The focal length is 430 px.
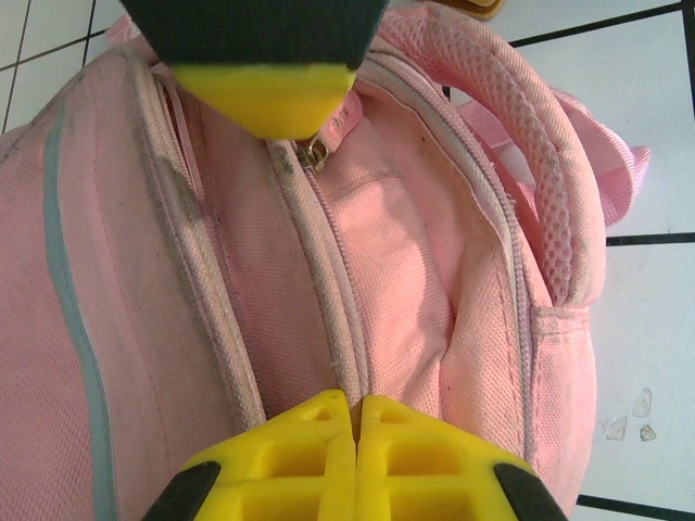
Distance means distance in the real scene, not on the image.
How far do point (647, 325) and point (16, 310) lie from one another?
8.59 inches

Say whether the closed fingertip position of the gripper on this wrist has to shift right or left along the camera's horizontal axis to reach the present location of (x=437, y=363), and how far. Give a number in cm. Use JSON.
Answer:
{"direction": "right", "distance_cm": 2.1}

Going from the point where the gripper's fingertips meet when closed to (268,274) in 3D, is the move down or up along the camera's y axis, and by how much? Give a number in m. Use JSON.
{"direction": "up", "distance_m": 0.031}

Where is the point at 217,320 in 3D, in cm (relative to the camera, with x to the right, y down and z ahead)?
(-3.1, 1.4, 10.3)

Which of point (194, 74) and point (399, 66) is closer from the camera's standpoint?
point (194, 74)

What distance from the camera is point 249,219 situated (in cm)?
11.7

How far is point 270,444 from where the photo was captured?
0.234 ft

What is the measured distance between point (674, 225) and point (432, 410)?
0.135m

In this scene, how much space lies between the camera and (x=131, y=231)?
0.400 ft

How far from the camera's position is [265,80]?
0.257 ft

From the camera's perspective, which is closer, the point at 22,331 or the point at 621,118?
the point at 22,331

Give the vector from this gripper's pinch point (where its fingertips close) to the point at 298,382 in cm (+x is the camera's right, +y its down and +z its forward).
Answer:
(-1.3, -0.6, 0.8)

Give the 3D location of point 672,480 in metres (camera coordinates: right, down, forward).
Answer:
(0.116, 0.077, 0.151)

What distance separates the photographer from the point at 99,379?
0.115 meters

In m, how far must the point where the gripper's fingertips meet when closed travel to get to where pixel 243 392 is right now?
0.025

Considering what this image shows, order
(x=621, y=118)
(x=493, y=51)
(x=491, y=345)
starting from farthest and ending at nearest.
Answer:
(x=621, y=118) > (x=493, y=51) > (x=491, y=345)

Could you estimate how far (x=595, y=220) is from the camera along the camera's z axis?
0.106m

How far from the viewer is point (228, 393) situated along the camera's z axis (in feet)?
0.324

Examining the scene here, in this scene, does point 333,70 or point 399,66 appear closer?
point 333,70

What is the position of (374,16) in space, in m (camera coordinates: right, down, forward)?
(0.005, -0.042, 0.072)

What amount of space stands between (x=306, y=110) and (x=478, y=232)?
0.169 ft

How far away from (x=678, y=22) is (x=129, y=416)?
250 mm

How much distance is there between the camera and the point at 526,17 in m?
0.206

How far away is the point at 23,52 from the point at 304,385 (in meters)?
0.476

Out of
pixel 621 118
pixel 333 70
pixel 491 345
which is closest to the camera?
pixel 333 70

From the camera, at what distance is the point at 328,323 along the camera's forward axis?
0.312ft

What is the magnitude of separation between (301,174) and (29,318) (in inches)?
3.65
